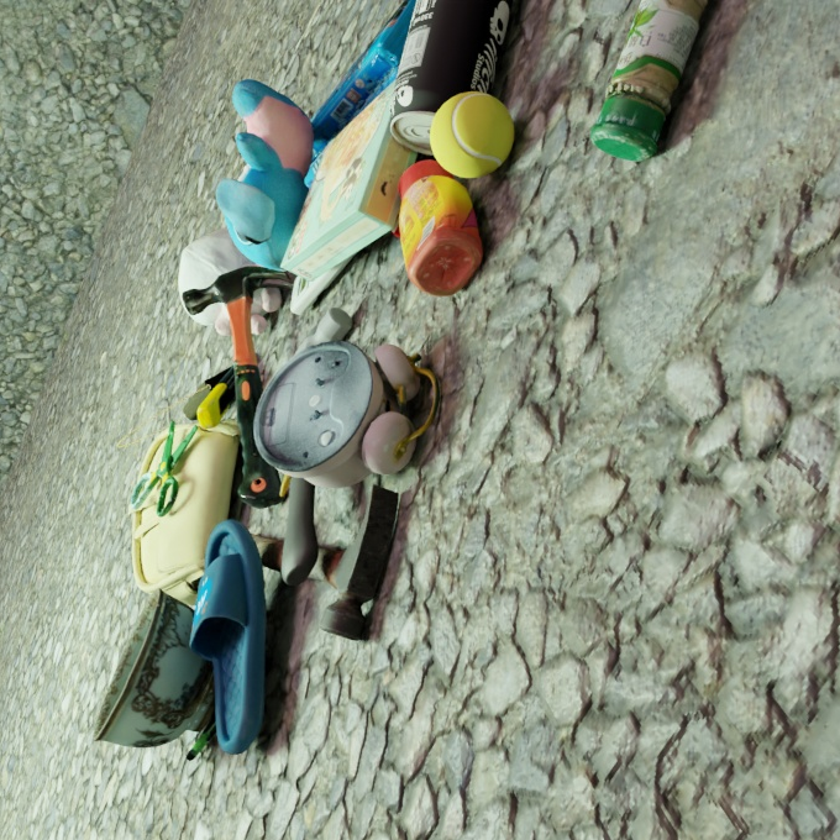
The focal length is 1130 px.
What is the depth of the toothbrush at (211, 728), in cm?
107.8
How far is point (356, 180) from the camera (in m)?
1.049
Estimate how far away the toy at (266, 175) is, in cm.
121.6
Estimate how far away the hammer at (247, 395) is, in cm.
122.5
